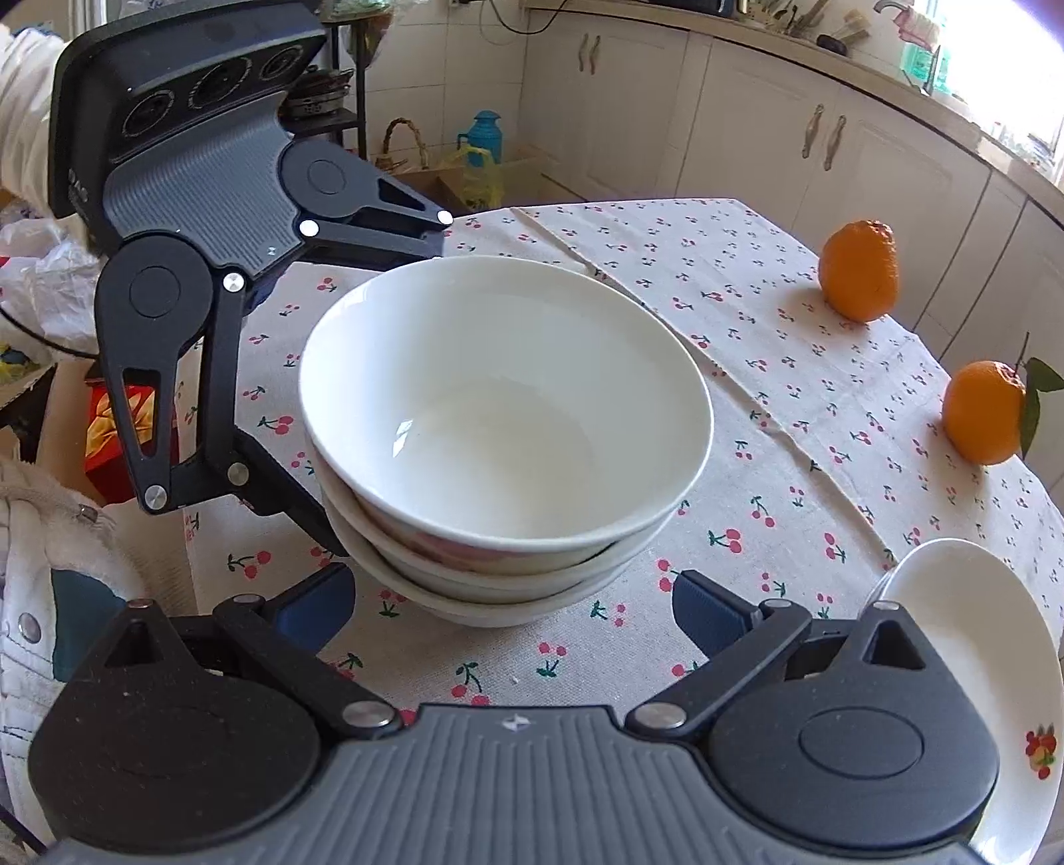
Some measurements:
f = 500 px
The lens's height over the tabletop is 6.9 in.
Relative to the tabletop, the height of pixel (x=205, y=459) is 2.6 in.
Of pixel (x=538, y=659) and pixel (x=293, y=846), pixel (x=538, y=659) is lower.
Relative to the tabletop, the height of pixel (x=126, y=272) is 4.5 in.
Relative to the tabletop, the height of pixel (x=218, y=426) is 2.8 in.
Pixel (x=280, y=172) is 4.6 in above the tabletop.
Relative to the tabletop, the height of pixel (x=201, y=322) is 3.6 in.
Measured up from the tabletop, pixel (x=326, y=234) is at 3.6 in.
